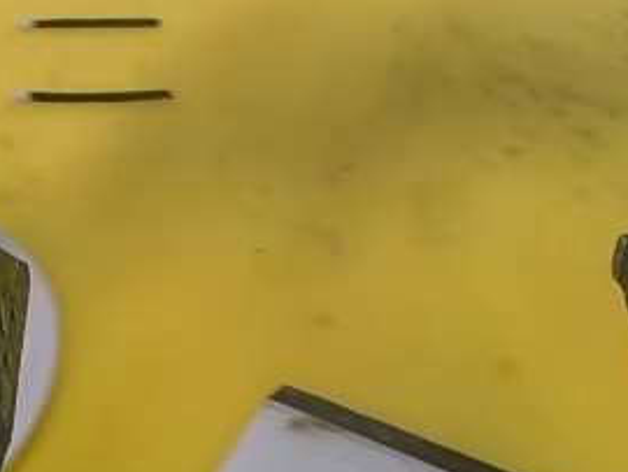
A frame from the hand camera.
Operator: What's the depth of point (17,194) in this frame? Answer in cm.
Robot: 27.5 centimeters
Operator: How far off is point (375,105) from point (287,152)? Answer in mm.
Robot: 42 millimeters
